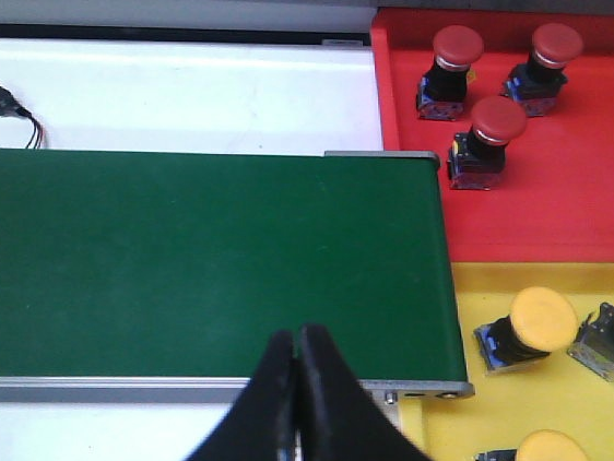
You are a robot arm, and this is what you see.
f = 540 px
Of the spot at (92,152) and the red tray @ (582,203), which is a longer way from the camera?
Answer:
the red tray @ (582,203)
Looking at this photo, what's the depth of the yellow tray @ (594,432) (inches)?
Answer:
14.0 in
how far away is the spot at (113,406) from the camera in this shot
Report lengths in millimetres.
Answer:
347 mm
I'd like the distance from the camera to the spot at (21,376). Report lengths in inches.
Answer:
11.3 in
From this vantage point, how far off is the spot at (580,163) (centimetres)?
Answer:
45.4 cm
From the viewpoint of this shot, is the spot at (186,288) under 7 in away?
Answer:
nope
